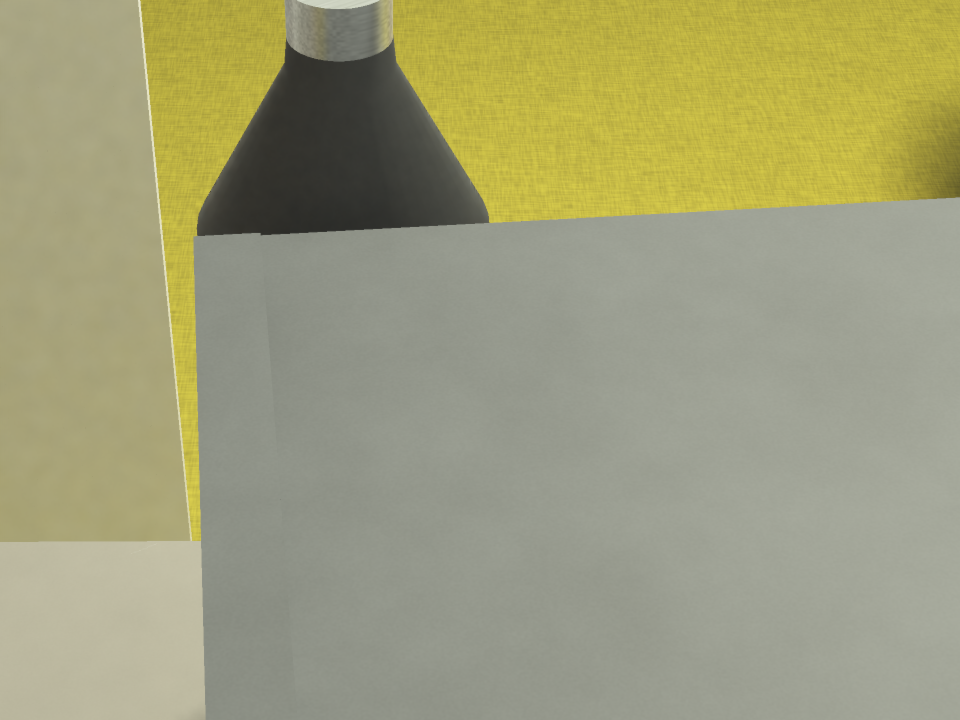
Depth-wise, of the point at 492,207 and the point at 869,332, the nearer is the point at 869,332.
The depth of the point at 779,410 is 0.44m.
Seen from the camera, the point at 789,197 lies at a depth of 2.61m.
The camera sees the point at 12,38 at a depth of 1.40m.
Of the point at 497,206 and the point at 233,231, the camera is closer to the point at 233,231.
